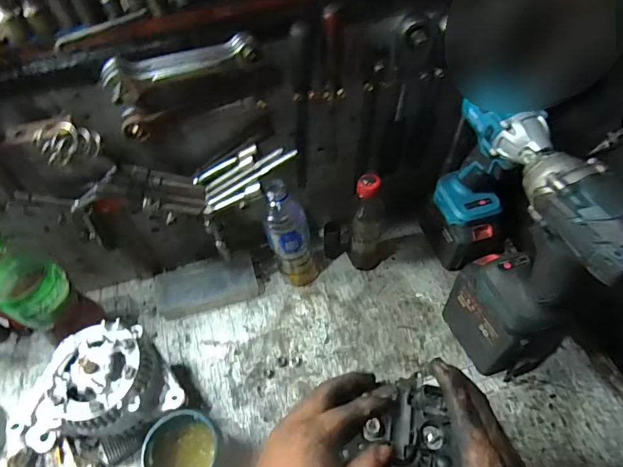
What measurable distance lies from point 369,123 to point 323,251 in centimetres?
24.4

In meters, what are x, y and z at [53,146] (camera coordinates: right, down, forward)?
(-0.256, -0.086, 0.403)

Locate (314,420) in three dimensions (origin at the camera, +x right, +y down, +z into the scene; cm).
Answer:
(0.2, 15.8, 35.5)

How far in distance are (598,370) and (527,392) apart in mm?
110

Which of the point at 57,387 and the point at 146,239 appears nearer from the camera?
the point at 57,387

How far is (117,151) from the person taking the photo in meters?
0.490

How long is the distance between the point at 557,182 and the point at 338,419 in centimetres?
27.8

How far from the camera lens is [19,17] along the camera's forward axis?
14.50 inches

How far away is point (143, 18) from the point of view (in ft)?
1.309

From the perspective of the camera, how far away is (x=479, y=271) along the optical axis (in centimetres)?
53.3

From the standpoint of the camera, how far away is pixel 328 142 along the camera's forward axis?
0.596 m

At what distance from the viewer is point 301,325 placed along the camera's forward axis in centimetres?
65.7

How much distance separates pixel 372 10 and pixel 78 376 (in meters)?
0.533

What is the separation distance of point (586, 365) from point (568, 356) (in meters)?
0.023

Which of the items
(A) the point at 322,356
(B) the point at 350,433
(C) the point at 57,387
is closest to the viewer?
(B) the point at 350,433

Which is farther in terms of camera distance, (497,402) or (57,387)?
(497,402)

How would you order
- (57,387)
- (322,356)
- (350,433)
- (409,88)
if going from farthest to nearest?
(322,356) > (409,88) > (57,387) > (350,433)

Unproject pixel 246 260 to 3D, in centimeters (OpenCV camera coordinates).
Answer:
(-10.9, 4.6, 69.1)

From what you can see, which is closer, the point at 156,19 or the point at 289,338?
the point at 156,19

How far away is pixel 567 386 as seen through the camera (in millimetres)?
597

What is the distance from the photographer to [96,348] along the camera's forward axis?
50.1 cm

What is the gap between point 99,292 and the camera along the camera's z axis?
2.307 feet

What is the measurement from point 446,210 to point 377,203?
0.120 meters
